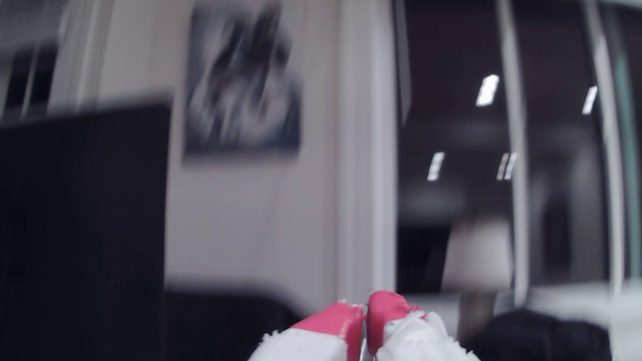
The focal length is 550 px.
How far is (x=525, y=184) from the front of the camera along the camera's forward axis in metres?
1.182

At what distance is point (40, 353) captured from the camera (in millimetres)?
422

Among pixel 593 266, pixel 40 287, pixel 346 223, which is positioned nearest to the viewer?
pixel 40 287

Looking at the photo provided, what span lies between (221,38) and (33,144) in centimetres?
62.0

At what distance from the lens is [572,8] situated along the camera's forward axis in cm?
122.4

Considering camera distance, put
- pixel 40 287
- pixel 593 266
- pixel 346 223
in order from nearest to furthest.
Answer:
pixel 40 287 → pixel 346 223 → pixel 593 266

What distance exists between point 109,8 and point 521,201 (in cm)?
101.1

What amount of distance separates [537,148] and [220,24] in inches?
30.13

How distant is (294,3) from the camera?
1.015 m

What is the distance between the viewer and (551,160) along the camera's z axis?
1190 mm

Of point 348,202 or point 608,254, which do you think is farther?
point 608,254

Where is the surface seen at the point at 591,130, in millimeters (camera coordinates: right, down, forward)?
(679, -134, 1201)

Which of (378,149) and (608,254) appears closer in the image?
(378,149)

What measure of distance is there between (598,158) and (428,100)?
1.559 feet

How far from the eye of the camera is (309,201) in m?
0.984

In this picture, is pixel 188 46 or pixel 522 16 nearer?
pixel 188 46

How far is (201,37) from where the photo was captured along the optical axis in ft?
3.316

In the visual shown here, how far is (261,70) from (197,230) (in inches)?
12.69

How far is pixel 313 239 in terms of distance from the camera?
0.978 m

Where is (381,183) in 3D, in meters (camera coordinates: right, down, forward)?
(0.108, 0.005, 0.966)

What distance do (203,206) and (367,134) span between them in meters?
0.325

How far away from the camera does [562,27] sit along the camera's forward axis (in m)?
1.217

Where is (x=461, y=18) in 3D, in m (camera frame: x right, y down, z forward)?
(0.327, -0.383, 1.180)
